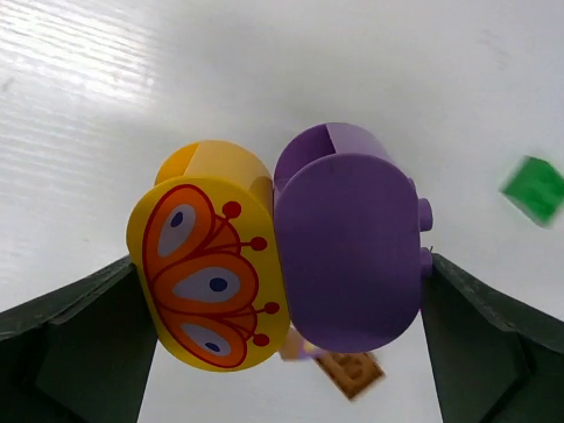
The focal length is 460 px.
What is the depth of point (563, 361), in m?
0.063
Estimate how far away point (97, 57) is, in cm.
22.9
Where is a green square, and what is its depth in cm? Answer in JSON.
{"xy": [537, 189], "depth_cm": 30.4}
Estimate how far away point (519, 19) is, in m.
0.286
